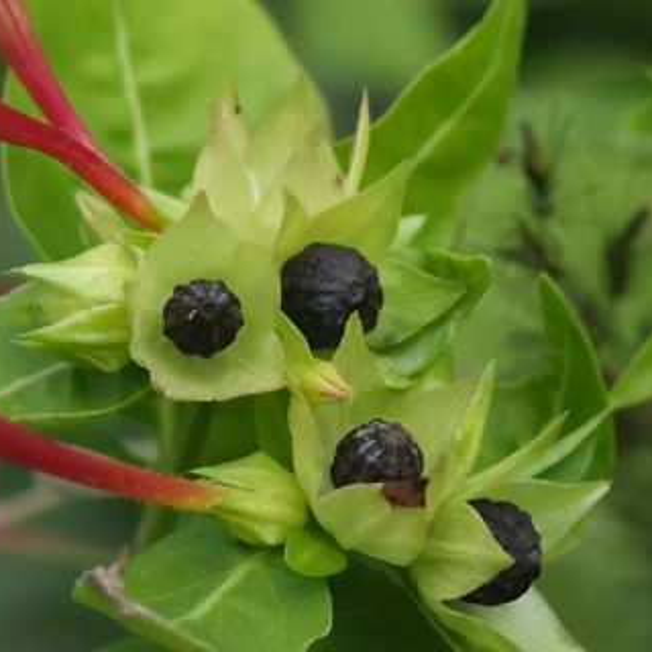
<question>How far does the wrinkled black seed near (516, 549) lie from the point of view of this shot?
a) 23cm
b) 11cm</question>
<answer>a)</answer>
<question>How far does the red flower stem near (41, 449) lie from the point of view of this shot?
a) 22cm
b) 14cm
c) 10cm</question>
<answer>a)</answer>
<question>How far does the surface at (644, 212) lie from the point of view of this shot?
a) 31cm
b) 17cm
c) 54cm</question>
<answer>a)</answer>
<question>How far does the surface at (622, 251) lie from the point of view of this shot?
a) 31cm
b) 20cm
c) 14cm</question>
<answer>a)</answer>
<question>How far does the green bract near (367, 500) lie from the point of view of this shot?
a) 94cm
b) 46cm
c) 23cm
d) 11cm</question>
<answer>c)</answer>
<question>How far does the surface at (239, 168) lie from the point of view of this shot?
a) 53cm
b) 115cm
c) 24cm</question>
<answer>c)</answer>
